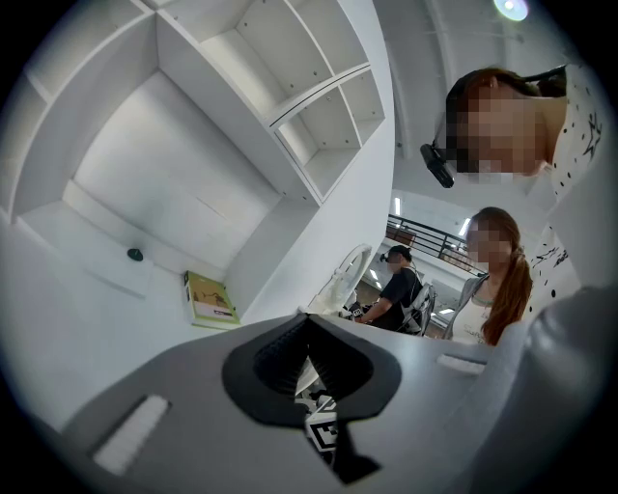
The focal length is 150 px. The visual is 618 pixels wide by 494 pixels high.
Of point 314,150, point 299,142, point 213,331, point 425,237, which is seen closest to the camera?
point 213,331

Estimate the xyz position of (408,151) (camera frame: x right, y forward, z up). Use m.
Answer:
(3.128, 3.557, 2.846)

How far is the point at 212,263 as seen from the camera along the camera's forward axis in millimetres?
531

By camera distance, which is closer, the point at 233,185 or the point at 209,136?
the point at 209,136

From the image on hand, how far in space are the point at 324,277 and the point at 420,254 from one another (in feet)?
10.831

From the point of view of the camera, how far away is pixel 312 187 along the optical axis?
0.426m

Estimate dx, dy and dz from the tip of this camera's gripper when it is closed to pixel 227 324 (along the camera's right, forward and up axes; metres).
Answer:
(-0.249, 0.258, -0.191)

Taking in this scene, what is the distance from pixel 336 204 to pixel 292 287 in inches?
24.61

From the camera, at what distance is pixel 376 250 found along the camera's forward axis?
79.95 inches

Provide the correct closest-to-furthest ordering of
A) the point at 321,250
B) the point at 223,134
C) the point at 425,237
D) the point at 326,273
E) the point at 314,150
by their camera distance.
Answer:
the point at 223,134 → the point at 314,150 → the point at 321,250 → the point at 326,273 → the point at 425,237

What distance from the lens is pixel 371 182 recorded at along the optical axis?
3.809 ft

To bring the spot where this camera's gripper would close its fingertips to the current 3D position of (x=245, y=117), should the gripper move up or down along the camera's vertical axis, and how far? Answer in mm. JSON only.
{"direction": "up", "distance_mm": 341}

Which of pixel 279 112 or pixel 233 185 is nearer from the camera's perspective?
pixel 279 112

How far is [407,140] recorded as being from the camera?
10.899 feet

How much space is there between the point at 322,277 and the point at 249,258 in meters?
0.748

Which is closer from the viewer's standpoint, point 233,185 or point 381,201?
point 233,185

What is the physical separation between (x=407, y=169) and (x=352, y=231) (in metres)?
4.594

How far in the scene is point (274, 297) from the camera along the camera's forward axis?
0.869m

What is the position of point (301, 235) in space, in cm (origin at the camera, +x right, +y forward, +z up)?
(-2.2, 47.4, 2.4)

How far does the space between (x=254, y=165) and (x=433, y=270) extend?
4137 millimetres

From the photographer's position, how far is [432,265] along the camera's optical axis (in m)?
2.917

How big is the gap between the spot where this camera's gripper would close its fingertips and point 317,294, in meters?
1.197

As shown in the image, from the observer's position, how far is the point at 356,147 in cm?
51.5

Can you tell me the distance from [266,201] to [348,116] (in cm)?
46.3

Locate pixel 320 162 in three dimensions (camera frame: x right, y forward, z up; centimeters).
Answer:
(5.1, 59.1, 35.5)

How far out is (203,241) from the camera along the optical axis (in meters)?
0.477

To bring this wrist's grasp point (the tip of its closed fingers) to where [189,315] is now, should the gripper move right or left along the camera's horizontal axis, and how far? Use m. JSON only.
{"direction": "left", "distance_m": 0.327}
